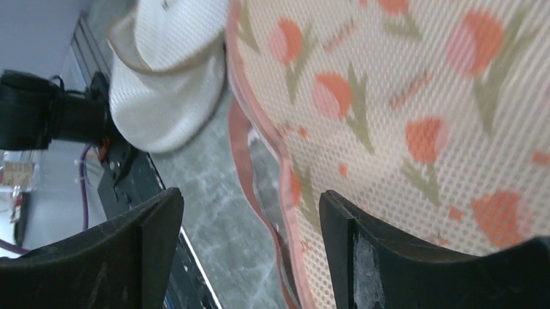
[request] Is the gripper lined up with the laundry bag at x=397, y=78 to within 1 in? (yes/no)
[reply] no
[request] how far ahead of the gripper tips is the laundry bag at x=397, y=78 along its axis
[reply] 45 mm
